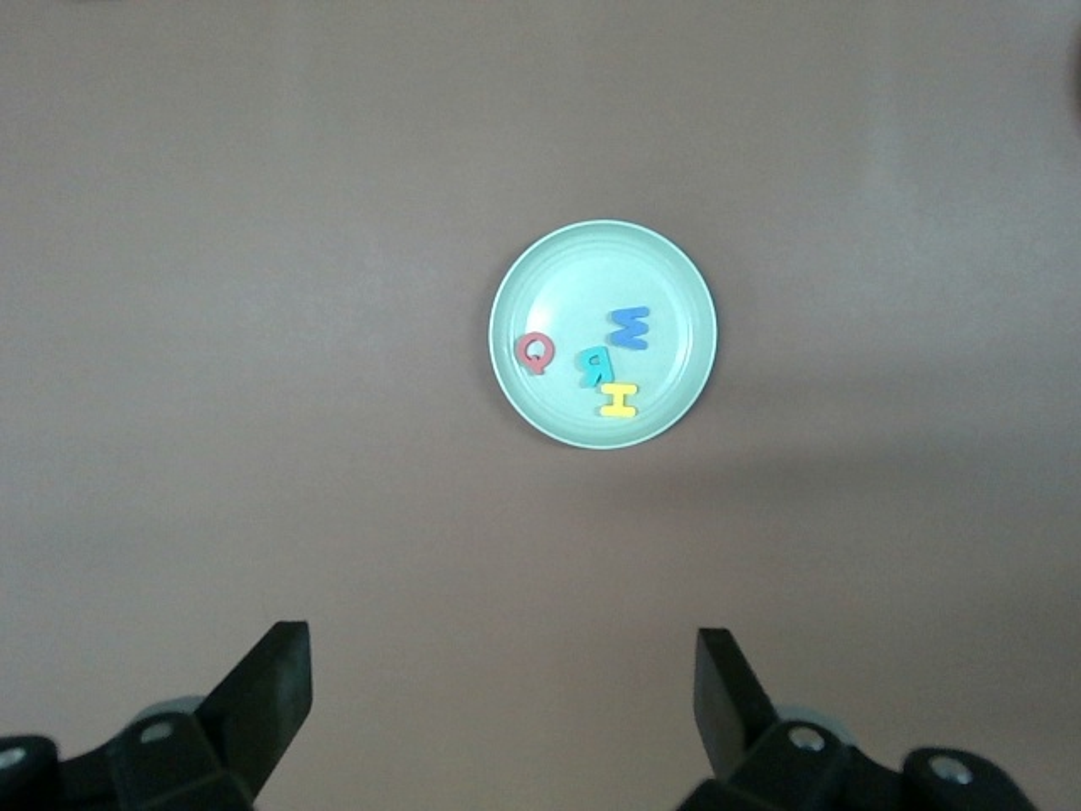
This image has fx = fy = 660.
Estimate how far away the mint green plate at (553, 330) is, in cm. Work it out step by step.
True span: about 19.8 cm
Edges: (552, 234), (653, 435)
Span in pixels = sqrt((653 - 552)^2 + (435 - 234)^2) = 225 px
Distance = focal length * true span / span in pixels = 660 * 19.8 / 225 = 58.1 cm
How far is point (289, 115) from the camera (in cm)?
58.5
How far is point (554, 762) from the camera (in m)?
0.648
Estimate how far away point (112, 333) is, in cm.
60.9
